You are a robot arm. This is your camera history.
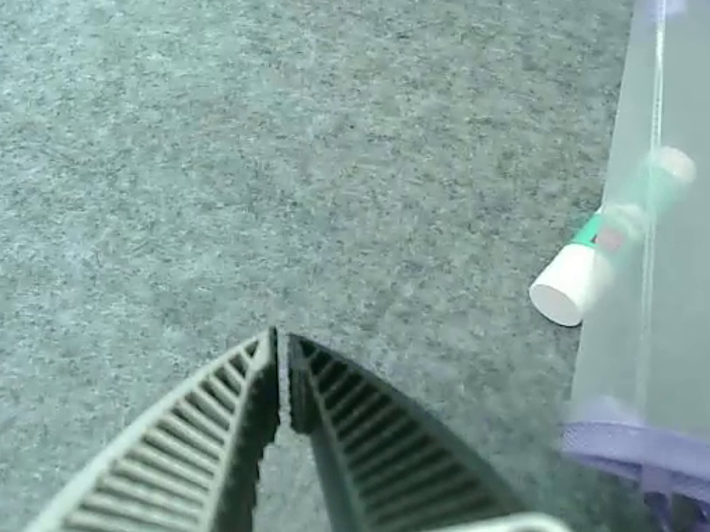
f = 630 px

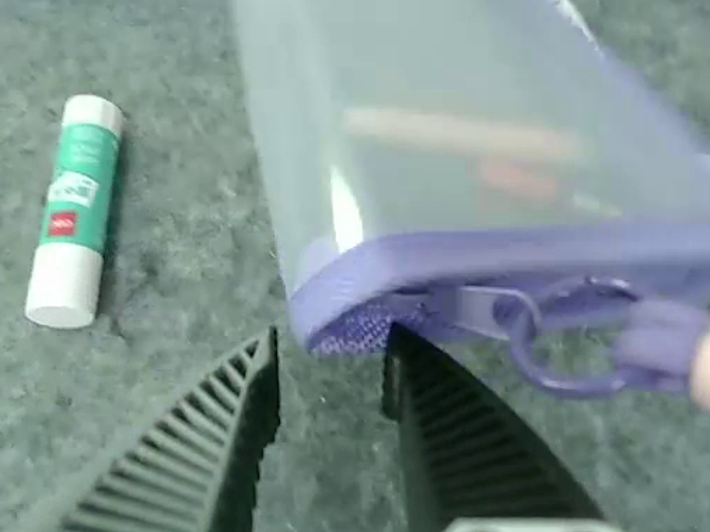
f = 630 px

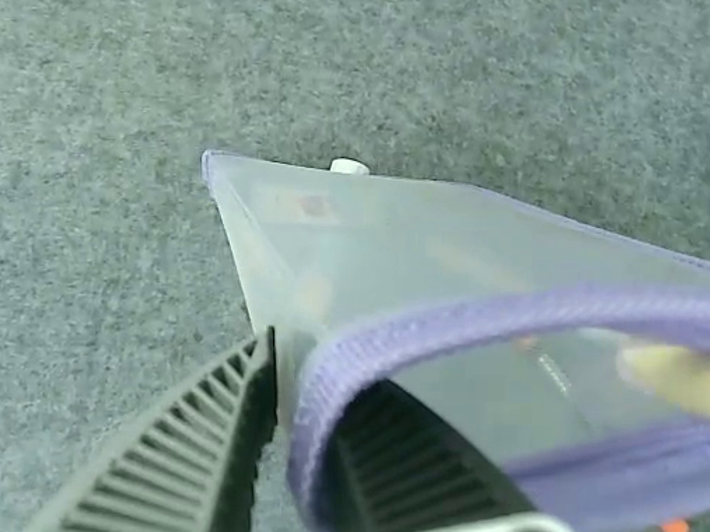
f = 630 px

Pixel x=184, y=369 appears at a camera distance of 30 centimetres.
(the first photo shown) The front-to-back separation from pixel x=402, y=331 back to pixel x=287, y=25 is 7 centimetres.
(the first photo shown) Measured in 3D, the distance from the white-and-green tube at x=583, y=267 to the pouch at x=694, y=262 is 5 centimetres.
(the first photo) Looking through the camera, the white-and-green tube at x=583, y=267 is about 22 centimetres away.
